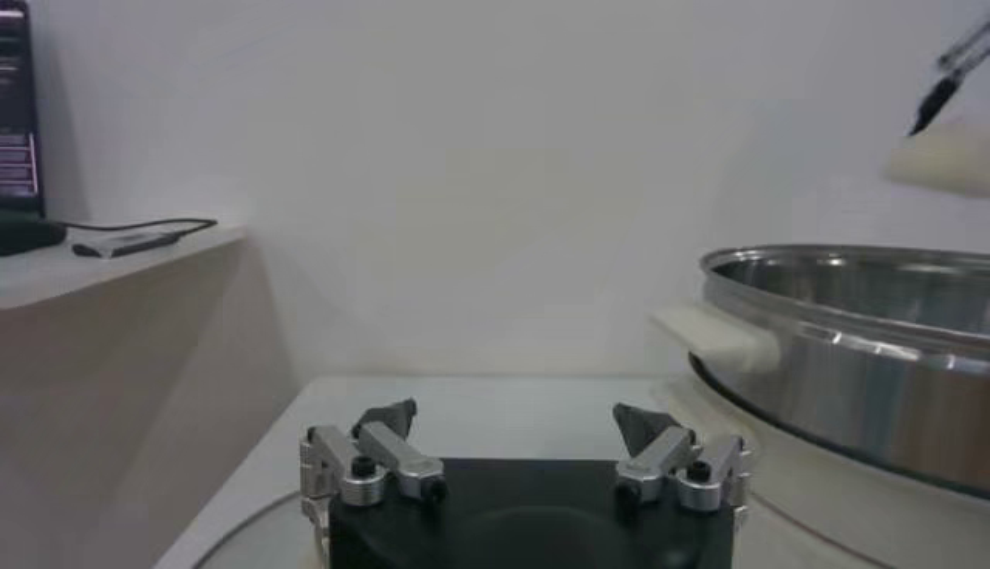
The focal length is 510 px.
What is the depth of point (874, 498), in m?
0.248
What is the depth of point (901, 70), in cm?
61.2
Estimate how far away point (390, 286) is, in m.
0.676
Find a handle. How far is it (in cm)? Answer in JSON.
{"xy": [733, 344], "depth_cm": 28.0}
